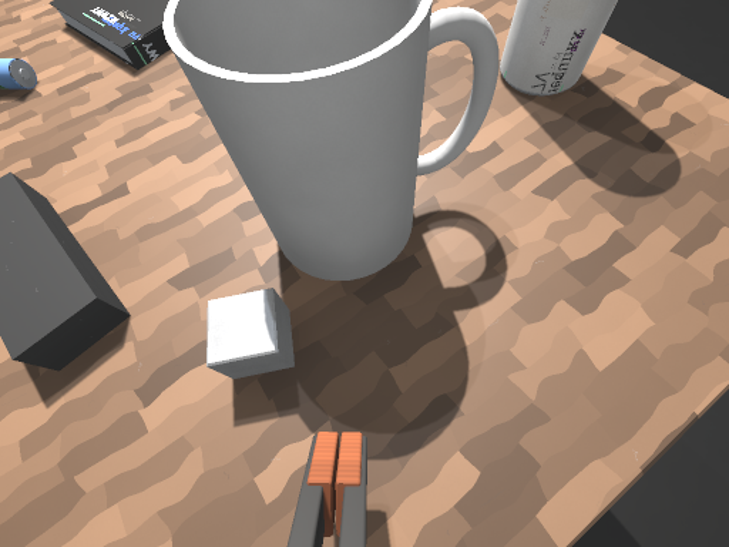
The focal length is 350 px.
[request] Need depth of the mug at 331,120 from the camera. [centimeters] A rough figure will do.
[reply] Roughly 10 cm.
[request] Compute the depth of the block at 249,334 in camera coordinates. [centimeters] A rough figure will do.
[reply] Roughly 15 cm.
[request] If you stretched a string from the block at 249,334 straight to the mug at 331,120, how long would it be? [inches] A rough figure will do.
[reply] Roughly 4 in.
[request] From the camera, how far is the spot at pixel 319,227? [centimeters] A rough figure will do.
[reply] Roughly 14 cm.
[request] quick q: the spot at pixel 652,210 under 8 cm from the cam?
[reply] No.
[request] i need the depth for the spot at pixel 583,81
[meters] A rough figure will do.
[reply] Roughly 0.24 m.
